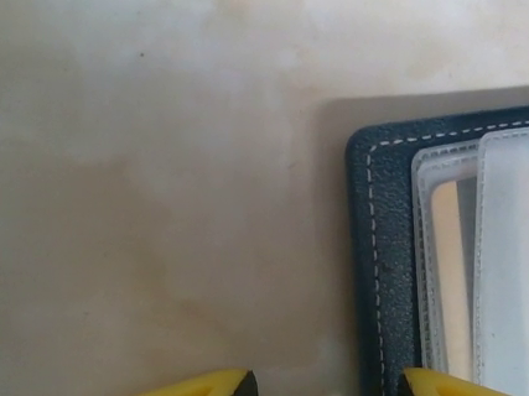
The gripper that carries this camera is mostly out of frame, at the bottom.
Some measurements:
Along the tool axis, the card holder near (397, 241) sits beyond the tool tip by 0.6 in.
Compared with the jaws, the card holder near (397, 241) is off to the right.
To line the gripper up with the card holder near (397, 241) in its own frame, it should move 0.6 in right and 1.0 in up.
